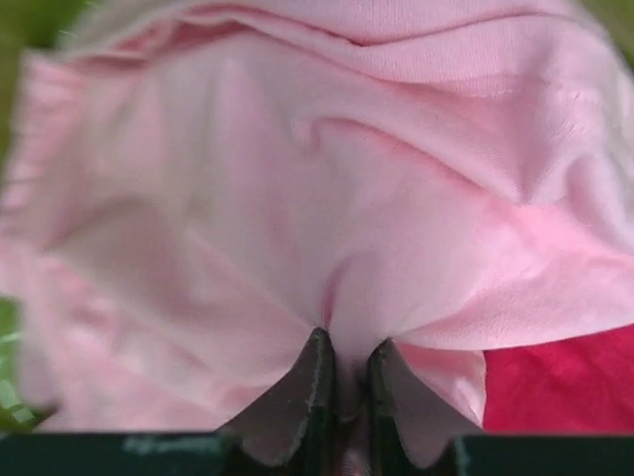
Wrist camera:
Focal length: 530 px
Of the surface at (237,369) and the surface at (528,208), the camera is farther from the surface at (237,369).
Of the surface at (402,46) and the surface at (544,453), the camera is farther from the surface at (402,46).
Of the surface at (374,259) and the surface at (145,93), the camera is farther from the surface at (145,93).
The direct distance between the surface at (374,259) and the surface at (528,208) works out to 4.3 centimeters.
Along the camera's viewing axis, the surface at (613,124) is 13.0 centimeters out.
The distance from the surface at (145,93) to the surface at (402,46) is 8.5 centimeters.
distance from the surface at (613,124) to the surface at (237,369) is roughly 12.6 centimeters
